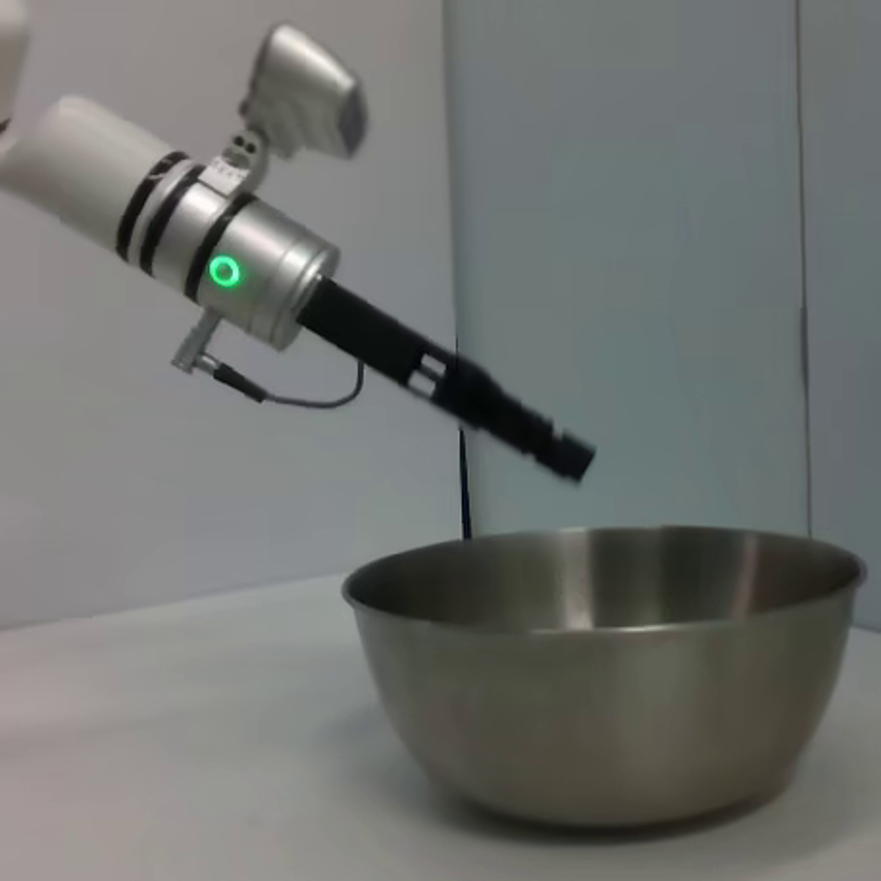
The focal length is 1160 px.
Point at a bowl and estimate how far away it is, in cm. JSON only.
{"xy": [579, 678], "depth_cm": 39.9}
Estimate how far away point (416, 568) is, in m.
0.55
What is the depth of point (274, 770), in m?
0.52
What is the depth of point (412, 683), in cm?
42.9
